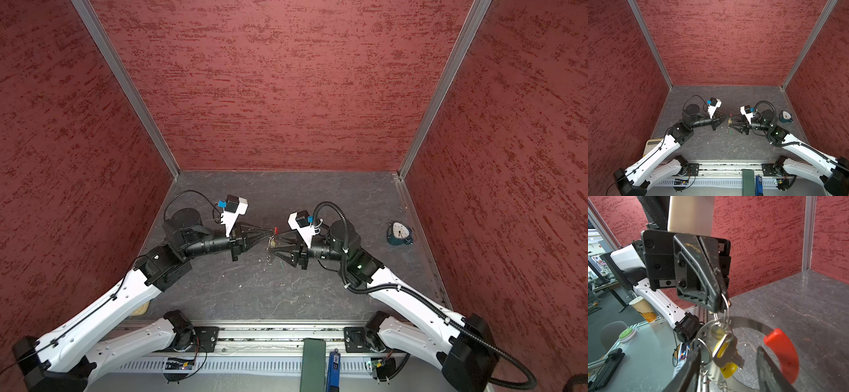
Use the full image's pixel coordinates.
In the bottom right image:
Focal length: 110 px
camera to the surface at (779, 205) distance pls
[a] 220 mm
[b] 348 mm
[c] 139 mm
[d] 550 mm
[d] 550 mm

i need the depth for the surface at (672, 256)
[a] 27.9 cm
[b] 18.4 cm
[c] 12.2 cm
[c] 12.2 cm

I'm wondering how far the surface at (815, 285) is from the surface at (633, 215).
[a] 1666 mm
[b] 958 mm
[b] 958 mm

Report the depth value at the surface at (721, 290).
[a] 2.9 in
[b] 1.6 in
[a] 2.9 in

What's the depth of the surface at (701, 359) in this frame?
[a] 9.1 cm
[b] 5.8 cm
[a] 9.1 cm

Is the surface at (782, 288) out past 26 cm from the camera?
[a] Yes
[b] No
[a] Yes

